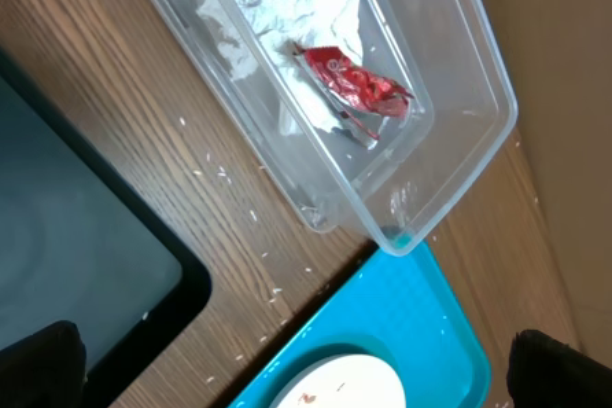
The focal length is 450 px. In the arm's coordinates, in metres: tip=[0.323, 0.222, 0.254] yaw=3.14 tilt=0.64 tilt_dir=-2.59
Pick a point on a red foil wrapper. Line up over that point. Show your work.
Red foil wrapper: at (368, 91)
Spot straight below the gripper: (97, 191)
Gap right in the picture ≈ 0.218 m
Gap up in the picture ≈ 0.077 m
Picture right, in the arm's axes = (cos(yaw), sin(yaw)) = (cos(3.14), sin(3.14)) = (-1.000, 0.002)
Picture up, in the arm's axes = (-sin(yaw), cos(yaw)) = (-0.002, -1.000)
Move = gap right * picture right + gap up * picture up = 0.218 * (-1.000, 0.002) + 0.077 * (-0.002, -1.000) = (-0.218, -0.077) m
Goal = tip + move = (0.323, 0.222) + (-0.218, -0.077) = (0.105, 0.145) m
Distance to move = sqrt((-0.218)^2 + (-0.077)^2) = 0.231 m
Lined up before moving (within 0.02 m)? 0.231 >= 0.02, so no
